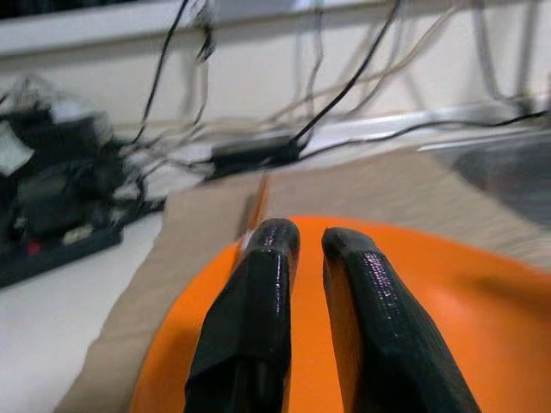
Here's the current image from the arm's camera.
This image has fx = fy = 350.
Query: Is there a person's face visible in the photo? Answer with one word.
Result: No
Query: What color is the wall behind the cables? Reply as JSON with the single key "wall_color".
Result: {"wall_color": "white"}
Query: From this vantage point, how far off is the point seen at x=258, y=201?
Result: 0.367m
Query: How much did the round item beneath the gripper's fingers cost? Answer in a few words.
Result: Can't tell from the photo.
